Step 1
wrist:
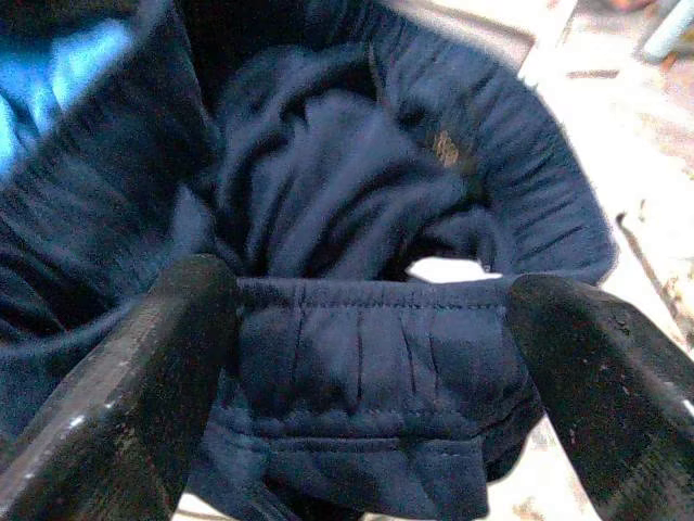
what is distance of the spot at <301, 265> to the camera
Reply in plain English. The spot at <301, 265> appears at a camera distance of 14.3 cm.
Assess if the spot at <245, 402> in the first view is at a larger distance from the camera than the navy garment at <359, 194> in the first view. no
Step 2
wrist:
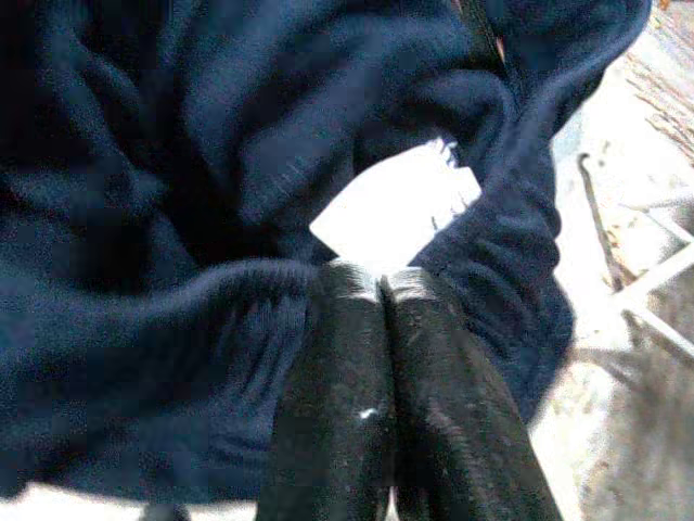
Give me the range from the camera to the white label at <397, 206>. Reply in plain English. The depth of the white label at <397, 206> is 12.0 cm.
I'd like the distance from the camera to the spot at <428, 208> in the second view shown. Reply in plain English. By my estimate, the spot at <428, 208> in the second view shown is 12.1 cm from the camera.
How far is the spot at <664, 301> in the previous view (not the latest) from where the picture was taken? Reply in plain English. The scene depth at the spot at <664, 301> in the previous view (not the latest) is 86.5 cm.
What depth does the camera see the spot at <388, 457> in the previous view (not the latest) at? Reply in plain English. The z-distance from the camera to the spot at <388, 457> in the previous view (not the latest) is 10.5 cm.
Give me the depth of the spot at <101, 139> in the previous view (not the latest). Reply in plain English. The image puts the spot at <101, 139> in the previous view (not the latest) at a depth of 12.6 cm.
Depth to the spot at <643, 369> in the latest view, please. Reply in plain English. In camera coordinates, the spot at <643, 369> in the latest view has a depth of 81.0 cm.
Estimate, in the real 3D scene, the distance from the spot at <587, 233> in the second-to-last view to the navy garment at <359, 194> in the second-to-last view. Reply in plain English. Measured in 3D, the distance from the spot at <587, 233> in the second-to-last view to the navy garment at <359, 194> in the second-to-last view is 7.7 cm.
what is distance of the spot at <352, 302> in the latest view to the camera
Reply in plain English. The distance between the camera and the spot at <352, 302> in the latest view comes out to 6.9 cm.
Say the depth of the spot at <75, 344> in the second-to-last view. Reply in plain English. The distance between the camera and the spot at <75, 344> in the second-to-last view comes out to 10.2 cm.
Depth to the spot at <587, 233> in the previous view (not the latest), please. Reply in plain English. The scene depth at the spot at <587, 233> in the previous view (not the latest) is 14.2 cm.
